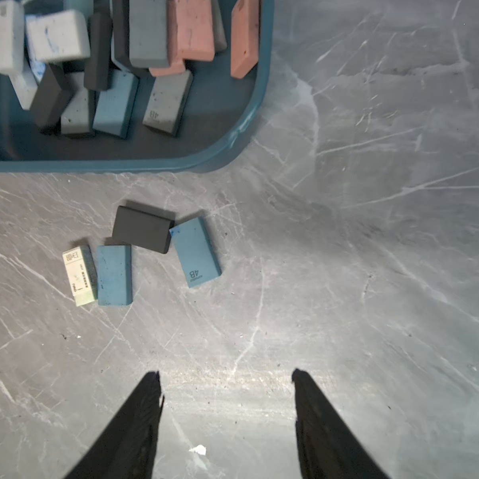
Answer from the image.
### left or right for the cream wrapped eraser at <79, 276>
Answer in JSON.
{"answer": "left"}

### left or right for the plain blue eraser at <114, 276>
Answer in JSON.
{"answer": "left"}

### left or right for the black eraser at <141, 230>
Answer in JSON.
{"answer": "left"}

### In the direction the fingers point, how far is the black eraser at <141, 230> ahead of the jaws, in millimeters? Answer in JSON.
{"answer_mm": 122}

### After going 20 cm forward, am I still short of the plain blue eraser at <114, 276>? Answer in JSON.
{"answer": false}

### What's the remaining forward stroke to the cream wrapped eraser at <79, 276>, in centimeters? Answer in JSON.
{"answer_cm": 11}

